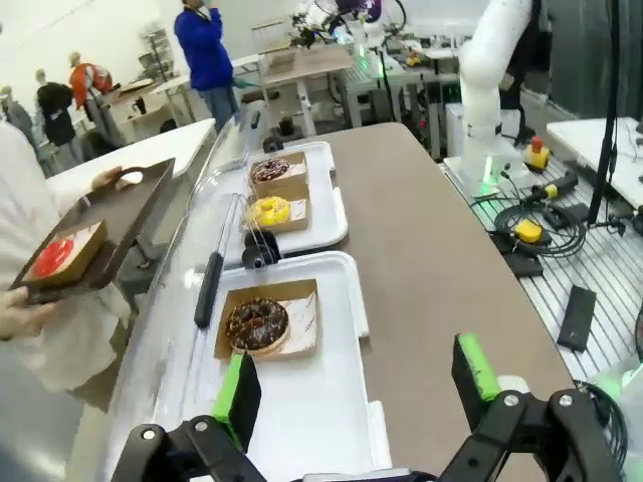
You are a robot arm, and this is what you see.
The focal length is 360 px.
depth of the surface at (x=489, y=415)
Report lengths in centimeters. The surface at (x=489, y=415) sits about 8.3 cm away.
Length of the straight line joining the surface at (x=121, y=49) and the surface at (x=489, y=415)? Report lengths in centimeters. 488.9 cm
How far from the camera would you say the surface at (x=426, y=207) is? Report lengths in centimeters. 68.9 cm, roughly.
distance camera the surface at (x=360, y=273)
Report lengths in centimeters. It's roughly 58.6 cm from the lens.
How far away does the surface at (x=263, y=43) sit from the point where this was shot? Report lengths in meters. 3.121 m or so.
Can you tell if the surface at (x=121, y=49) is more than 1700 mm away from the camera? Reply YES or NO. YES.
